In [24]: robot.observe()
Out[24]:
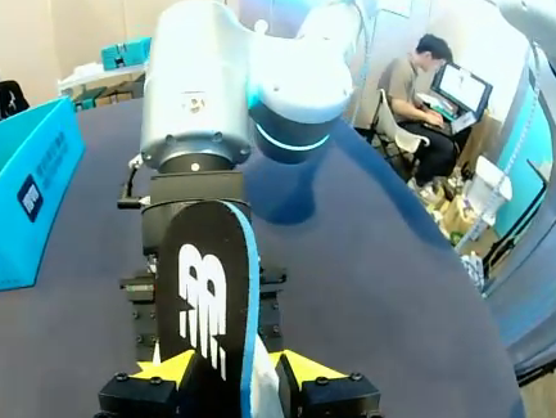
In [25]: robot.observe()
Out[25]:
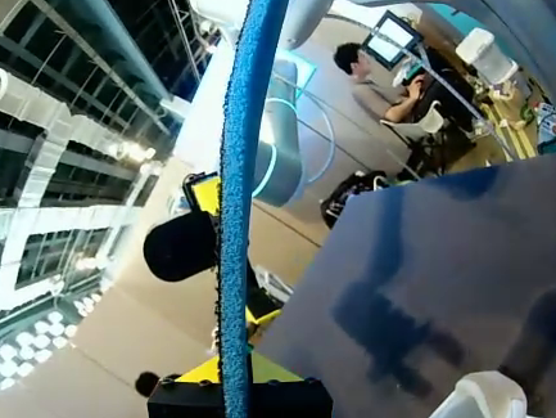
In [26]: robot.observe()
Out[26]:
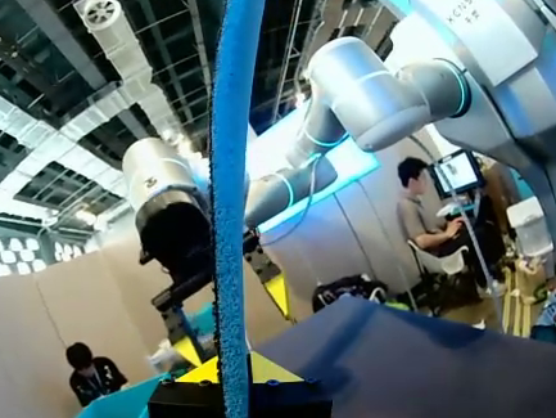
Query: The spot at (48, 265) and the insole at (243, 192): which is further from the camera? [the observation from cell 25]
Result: The spot at (48, 265) is further away.
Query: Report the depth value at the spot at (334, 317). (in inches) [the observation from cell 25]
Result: Approximately 23.7 inches.
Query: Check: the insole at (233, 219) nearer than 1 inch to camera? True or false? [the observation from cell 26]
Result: false
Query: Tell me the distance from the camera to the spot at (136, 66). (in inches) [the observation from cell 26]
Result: Somewhere near 151.3 inches.
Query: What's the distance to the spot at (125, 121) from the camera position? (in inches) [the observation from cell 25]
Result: Approximately 230.9 inches.
